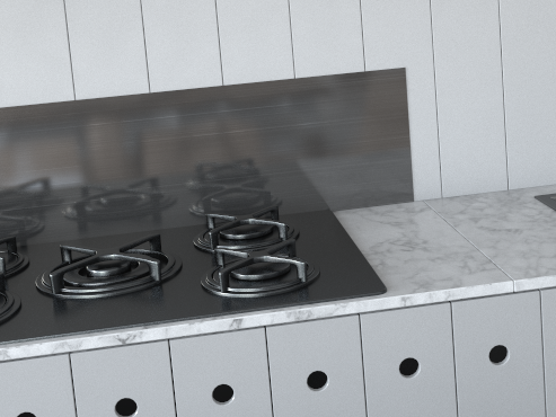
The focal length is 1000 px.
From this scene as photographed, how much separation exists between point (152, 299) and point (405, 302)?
423mm

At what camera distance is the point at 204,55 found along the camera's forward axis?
2.07 m

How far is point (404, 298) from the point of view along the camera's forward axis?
5.37 ft

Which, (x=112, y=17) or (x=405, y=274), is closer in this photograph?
(x=405, y=274)

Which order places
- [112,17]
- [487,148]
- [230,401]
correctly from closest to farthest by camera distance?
[230,401], [112,17], [487,148]

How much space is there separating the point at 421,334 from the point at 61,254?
719 millimetres

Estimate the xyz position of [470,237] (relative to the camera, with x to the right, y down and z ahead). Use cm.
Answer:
(37, 5, 191)

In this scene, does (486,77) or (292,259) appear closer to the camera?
(292,259)

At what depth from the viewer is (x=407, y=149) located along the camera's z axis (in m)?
2.17

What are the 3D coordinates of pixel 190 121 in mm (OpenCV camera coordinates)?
(-185, -184, 2095)

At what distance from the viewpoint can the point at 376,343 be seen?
1648 millimetres

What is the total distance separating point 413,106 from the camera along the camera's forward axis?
84.5 inches

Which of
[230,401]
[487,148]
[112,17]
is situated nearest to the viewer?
[230,401]

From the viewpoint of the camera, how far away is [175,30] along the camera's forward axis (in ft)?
6.71

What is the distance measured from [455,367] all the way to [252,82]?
29.6 inches

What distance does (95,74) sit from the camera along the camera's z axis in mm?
2049

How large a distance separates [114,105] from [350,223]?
0.55 metres

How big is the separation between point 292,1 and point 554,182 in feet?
2.36

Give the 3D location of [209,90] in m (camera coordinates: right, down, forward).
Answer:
(-0.14, -0.25, 2.08)

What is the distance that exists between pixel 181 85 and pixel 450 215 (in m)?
0.62

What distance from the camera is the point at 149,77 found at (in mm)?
2065

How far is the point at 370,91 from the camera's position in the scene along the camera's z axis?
83.7 inches

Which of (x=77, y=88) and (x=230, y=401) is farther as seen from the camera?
(x=77, y=88)
